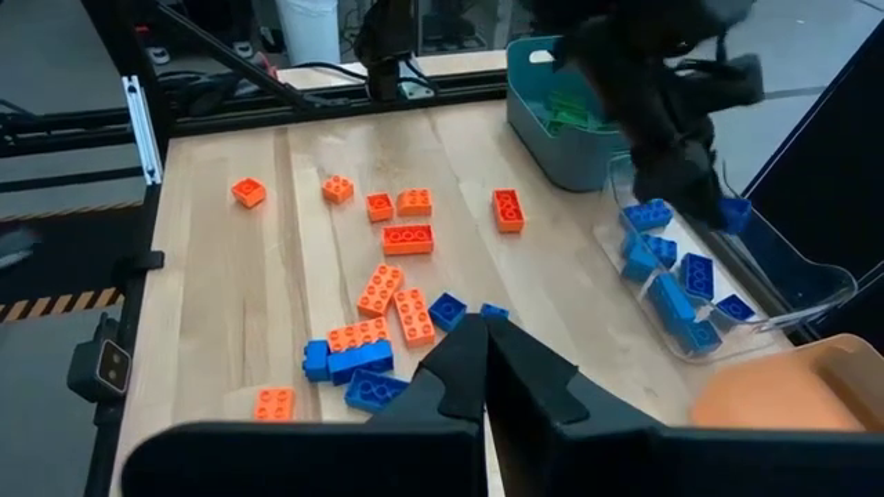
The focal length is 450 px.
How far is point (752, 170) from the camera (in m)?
2.100
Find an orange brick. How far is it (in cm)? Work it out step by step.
Location: (419, 332)
Edges: (407, 290), (422, 345)
Size in pixels = sqrt((422 - 407)^2 + (345 - 290)^2) = 57 px
Actual size: about 6.7 cm
Depth = focal length * actual size / size in pixels = 450 * 6.7 / 57 = 52.9 cm
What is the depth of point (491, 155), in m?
0.724
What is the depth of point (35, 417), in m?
1.200
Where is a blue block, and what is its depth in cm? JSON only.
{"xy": [373, 391], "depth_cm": 43.8}
